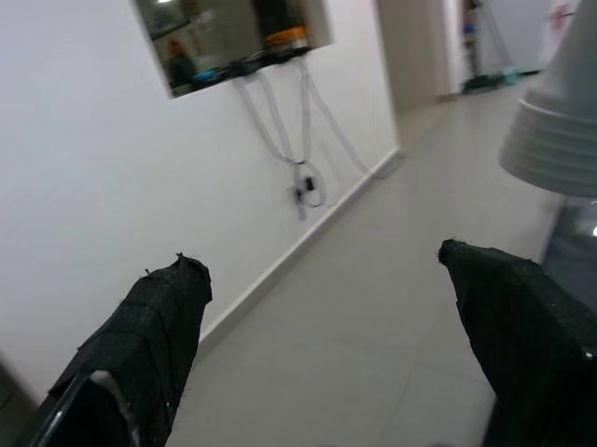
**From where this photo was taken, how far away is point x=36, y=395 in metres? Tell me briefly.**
Roughly 0.889 m.

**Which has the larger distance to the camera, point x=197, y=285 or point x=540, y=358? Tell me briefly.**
Point x=197, y=285, by depth.

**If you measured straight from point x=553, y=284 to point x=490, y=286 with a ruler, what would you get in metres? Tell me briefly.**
0.012 m or so.

